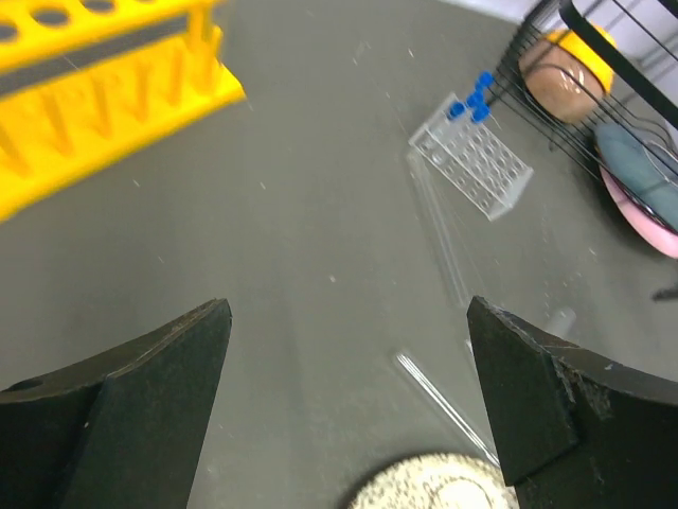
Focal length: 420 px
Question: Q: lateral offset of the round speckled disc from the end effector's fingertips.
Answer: right by 70 mm

